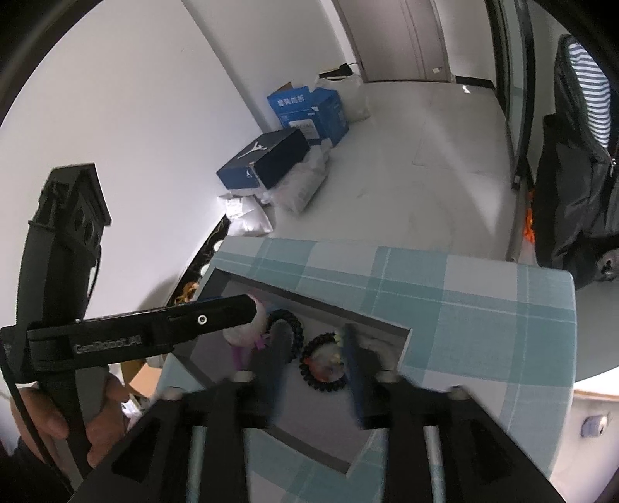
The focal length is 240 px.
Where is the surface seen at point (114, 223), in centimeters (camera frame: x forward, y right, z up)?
(62.4, -73.1, 16.4)

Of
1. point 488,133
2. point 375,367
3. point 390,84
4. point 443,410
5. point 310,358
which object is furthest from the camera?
point 390,84

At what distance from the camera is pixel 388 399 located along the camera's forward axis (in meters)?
0.068

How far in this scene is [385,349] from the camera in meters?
0.175

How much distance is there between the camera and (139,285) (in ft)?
2.490

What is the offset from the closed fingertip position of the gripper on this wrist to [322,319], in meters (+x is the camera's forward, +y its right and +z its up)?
(0.071, 0.004, -0.007)

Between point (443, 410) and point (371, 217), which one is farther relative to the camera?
point (371, 217)

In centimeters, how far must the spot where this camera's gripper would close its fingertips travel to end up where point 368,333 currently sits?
6.6

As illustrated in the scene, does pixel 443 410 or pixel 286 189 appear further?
pixel 286 189

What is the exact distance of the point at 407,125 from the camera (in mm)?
1087

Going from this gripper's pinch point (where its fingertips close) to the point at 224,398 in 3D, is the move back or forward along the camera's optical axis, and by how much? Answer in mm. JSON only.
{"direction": "back", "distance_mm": 62}

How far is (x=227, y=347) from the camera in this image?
0.690 ft

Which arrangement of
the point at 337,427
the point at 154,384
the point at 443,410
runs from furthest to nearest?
the point at 154,384 → the point at 337,427 → the point at 443,410

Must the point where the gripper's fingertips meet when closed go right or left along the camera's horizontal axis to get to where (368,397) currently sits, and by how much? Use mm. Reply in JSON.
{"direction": "right", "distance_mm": 17}

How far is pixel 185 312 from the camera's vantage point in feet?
0.330

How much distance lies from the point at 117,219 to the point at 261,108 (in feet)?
2.950

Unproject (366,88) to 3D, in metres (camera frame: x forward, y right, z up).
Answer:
(1.608, 0.439, 1.570)

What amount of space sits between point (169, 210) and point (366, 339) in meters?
0.933

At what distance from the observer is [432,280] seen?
0.196m

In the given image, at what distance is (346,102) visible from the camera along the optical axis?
1.121m

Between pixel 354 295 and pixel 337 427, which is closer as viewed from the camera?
pixel 337 427

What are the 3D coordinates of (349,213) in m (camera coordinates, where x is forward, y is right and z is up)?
(0.871, 0.125, 0.205)

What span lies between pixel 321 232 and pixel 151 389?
830mm

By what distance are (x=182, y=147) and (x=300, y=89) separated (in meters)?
0.608

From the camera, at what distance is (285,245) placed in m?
0.280

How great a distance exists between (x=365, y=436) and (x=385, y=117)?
1547 millimetres

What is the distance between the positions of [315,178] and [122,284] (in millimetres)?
898
